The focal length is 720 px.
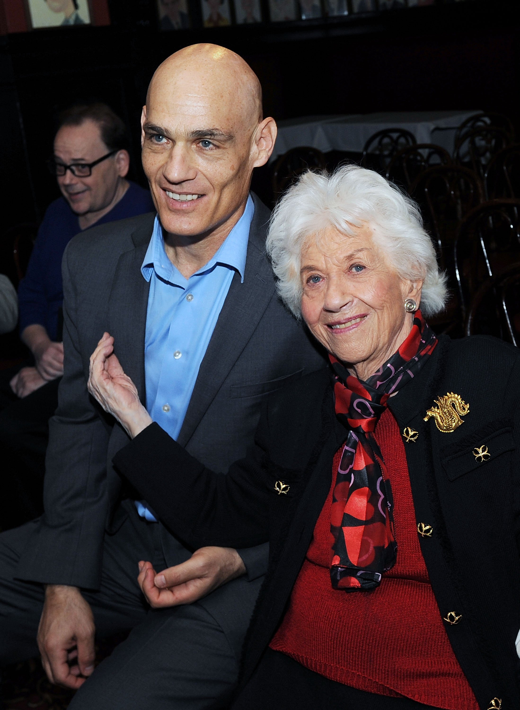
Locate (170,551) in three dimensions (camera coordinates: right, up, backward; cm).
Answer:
(-20, -45, -164)

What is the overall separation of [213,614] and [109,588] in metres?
0.38

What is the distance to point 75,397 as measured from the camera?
68.6 inches

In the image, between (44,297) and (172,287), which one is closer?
(172,287)

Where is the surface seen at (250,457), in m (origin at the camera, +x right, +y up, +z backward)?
(-0.02, -0.22, -1.55)

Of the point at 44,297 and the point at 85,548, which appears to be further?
the point at 44,297

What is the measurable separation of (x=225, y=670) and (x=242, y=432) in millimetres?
487

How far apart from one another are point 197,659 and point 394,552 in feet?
1.50

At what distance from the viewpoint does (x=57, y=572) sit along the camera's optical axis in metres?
1.65

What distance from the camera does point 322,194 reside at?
1.45 metres

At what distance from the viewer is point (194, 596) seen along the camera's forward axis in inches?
58.0

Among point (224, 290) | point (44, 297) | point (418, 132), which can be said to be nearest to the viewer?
point (224, 290)

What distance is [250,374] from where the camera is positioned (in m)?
1.56

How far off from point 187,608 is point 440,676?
1.71 ft

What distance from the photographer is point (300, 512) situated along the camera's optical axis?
4.70 ft

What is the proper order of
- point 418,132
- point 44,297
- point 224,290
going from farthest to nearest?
point 418,132, point 44,297, point 224,290

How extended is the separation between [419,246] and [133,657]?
99 cm

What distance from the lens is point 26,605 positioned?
1.69 meters

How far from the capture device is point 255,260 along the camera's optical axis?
160cm

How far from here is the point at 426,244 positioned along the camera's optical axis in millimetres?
1438

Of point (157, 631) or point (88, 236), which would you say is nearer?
point (157, 631)

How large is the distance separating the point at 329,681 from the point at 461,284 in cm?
185

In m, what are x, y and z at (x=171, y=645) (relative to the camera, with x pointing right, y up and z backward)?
(-0.18, -0.58, -1.43)
